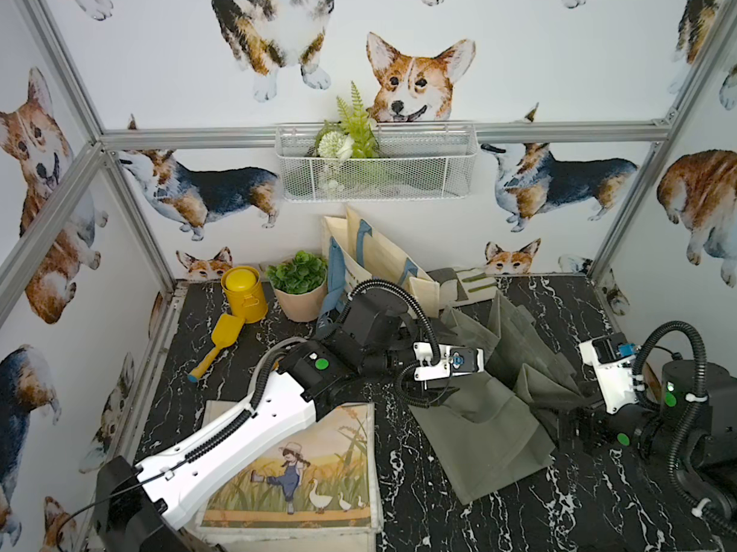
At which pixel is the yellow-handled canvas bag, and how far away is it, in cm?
(325, 481), 85.0 cm
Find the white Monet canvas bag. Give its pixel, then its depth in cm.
(356, 543), 79.8 cm
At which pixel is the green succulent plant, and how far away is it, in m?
(304, 272), 1.050 m
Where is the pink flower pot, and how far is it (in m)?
(293, 305), 1.077 m
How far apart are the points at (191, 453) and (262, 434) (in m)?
0.07
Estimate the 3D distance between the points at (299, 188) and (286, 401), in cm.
55.0
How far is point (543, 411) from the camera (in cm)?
59.5
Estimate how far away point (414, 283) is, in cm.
91.8
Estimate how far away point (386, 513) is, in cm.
84.7
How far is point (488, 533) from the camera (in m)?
0.83
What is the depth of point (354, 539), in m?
0.80
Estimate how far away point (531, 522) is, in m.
0.84
